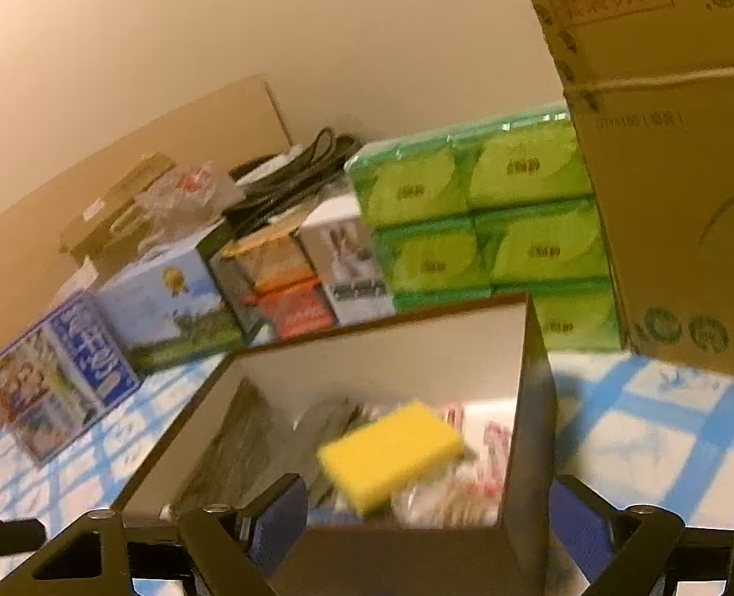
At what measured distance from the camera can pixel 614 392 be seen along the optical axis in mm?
437

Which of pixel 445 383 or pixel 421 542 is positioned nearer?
pixel 421 542

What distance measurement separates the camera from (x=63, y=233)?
4.630 feet

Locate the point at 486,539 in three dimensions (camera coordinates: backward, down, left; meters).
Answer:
(-0.244, 0.123, -0.060)

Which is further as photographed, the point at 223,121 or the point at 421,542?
the point at 223,121

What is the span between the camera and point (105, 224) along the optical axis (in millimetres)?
1384

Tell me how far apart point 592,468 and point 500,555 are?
0.551 ft

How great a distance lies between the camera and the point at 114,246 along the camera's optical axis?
135.1cm

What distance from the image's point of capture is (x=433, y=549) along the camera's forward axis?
26.1 cm

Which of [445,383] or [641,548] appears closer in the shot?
[641,548]

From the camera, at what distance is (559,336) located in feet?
1.711

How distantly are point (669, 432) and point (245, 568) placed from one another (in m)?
0.402

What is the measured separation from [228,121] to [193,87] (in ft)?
0.617

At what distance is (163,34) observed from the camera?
1614 millimetres

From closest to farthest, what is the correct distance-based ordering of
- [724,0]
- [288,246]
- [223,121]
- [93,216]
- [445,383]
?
1. [724,0]
2. [445,383]
3. [288,246]
4. [93,216]
5. [223,121]

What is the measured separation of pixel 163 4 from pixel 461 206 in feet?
5.520

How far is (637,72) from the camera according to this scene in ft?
1.050

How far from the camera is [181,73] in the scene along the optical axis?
1674 millimetres

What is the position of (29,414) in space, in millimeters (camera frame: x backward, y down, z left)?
(-819, 194, 641)

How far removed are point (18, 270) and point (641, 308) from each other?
1.681m

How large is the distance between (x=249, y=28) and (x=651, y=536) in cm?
197.4

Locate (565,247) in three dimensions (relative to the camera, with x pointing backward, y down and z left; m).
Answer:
(-0.477, -0.051, -0.189)

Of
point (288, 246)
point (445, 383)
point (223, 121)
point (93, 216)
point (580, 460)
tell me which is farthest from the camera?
point (223, 121)
